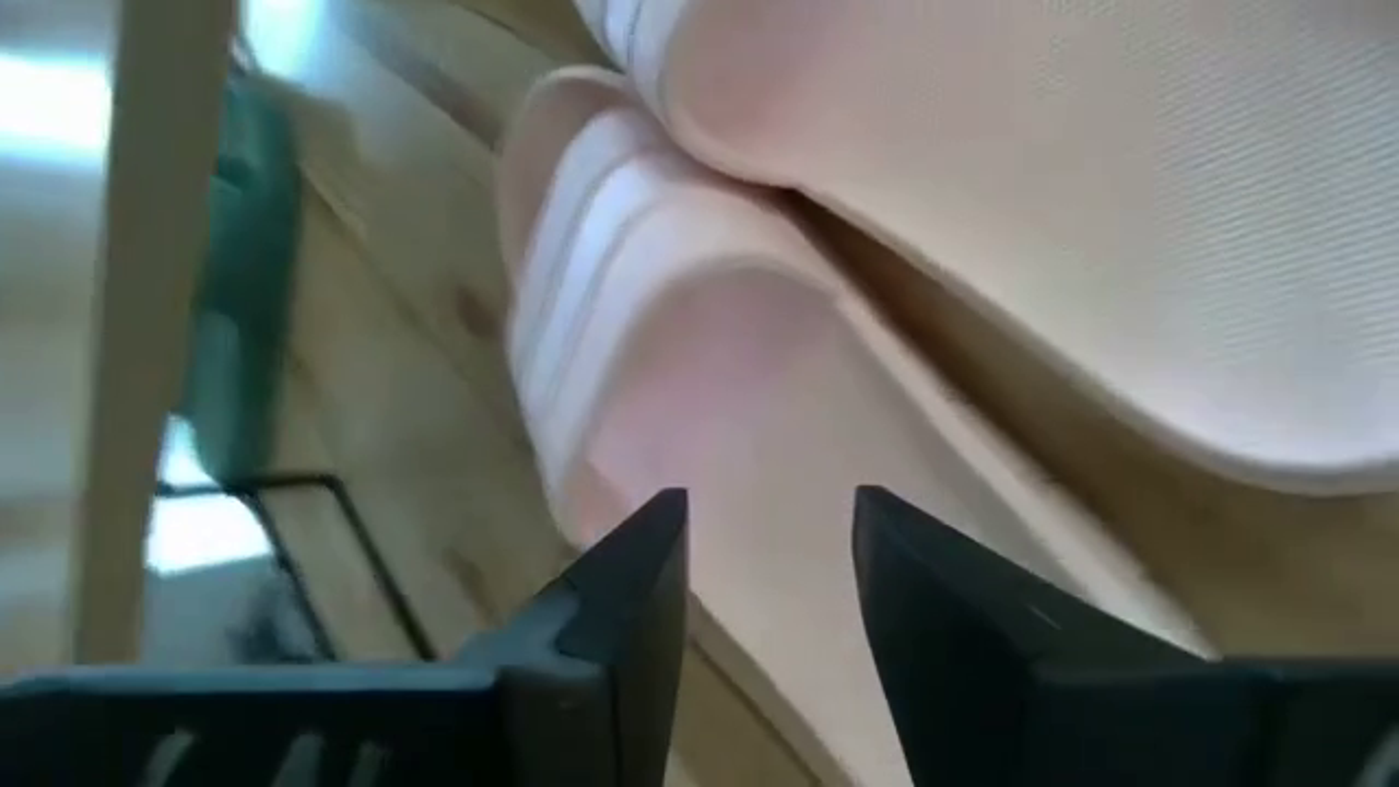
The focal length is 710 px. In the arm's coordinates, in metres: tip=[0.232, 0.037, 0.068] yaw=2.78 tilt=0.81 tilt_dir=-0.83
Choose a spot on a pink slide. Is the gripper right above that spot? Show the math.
Pink slide: at (803, 381)
Where the gripper would land: (968, 472)
Offset right in the image: about -0.042 m
Offset up in the image: about 0.020 m
Image right, in the arm's axes = (cos(yaw), sin(yaw)) = (cos(2.78), sin(2.78)) = (-0.935, 0.354)
Image up, in the arm's axes = (-sin(yaw), cos(yaw)) = (-0.354, -0.935)
Move = offset right * image right + offset up * image up = -0.042 * (-0.935, 0.354) + 0.020 * (-0.354, -0.935) = (0.032, -0.034) m
Target = tip + move = (0.232, 0.037) + (0.032, -0.034) = (0.264, 0.003) m
Length of the move = sqrt(0.032^2 + (-0.034)^2) = 0.047 m
Lined up (within 0.02 m)? 0.047 >= 0.02, so no
